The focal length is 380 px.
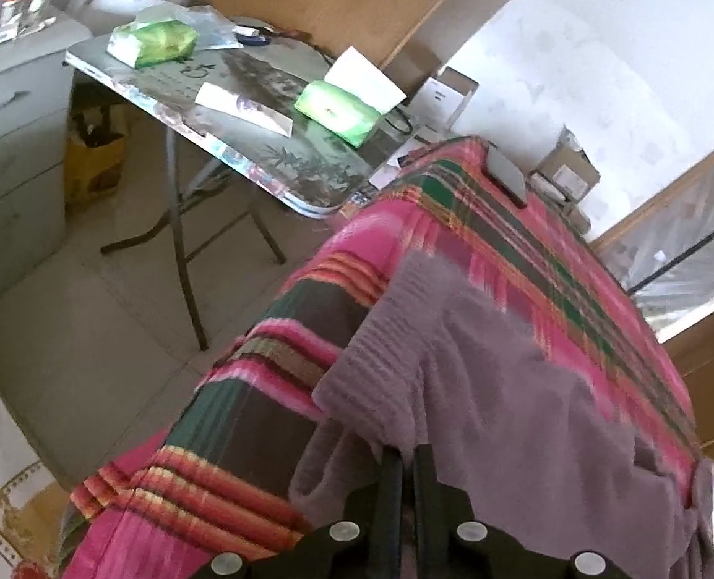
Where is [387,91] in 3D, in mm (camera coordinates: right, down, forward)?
(37, -315, 542)

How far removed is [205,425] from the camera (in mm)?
130

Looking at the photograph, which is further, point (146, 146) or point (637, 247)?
point (637, 247)

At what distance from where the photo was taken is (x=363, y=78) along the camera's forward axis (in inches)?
21.34

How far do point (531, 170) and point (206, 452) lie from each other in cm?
155.0

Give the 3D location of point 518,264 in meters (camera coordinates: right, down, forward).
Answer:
(0.159, -0.028, 0.355)

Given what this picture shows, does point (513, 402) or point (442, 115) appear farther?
point (442, 115)

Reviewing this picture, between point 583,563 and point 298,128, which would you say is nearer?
point 583,563

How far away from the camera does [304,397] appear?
6.17 inches

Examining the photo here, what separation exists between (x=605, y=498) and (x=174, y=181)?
2.648ft

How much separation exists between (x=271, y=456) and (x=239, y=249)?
1016 millimetres

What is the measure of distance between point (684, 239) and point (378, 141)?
1.70 meters

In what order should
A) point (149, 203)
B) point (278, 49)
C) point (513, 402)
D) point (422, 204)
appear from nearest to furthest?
point (513, 402), point (422, 204), point (278, 49), point (149, 203)

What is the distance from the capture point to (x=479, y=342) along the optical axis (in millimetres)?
184

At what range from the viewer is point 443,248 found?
29.0cm

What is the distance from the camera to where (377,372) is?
0.451ft

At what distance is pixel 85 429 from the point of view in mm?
606

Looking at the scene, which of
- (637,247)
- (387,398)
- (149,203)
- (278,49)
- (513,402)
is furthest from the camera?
(637,247)

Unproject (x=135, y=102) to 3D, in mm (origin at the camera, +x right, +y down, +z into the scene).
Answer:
(-315, -275, 423)

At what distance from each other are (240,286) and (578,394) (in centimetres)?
92.6

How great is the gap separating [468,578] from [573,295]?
42.9cm

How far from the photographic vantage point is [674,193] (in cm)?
109.6

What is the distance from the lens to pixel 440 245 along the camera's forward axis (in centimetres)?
29.0
